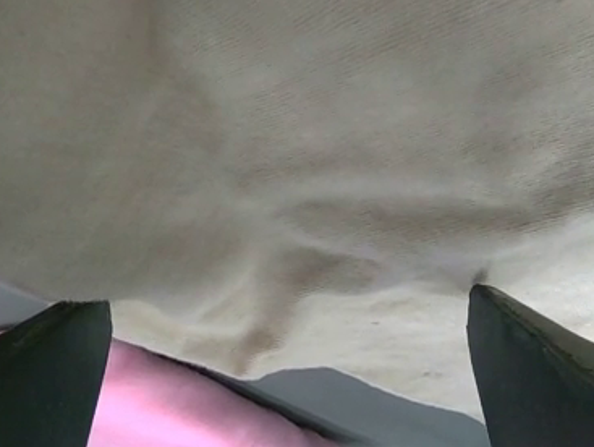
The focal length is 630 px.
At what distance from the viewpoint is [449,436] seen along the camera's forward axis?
0.900ft

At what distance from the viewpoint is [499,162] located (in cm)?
10.9

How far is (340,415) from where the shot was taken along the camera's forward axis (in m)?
0.269

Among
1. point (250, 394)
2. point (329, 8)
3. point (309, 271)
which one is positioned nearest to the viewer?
point (329, 8)

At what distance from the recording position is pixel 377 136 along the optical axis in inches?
4.26

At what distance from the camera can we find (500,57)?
0.091 m

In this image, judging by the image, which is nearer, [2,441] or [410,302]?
[2,441]

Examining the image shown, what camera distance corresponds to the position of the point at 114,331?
16.6cm

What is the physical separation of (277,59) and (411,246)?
0.177 ft

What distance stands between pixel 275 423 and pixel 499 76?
0.197m

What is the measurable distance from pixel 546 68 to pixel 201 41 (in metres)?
0.050

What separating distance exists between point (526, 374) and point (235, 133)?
0.218 feet

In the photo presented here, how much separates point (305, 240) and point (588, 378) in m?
0.066

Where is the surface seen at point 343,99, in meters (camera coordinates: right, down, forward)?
(0.007, -0.020, 0.102)

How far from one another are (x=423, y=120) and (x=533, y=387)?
49 millimetres

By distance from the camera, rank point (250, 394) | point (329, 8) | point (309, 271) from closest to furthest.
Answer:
1. point (329, 8)
2. point (309, 271)
3. point (250, 394)

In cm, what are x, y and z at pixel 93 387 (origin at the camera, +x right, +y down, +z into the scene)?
(-4.4, 3.6, 13.6)

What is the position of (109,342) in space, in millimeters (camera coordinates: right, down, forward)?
(-44, 28, 147)

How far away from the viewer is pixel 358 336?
177 mm

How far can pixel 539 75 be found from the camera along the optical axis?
0.093 meters

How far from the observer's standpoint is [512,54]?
90 mm

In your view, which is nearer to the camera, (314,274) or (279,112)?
(279,112)
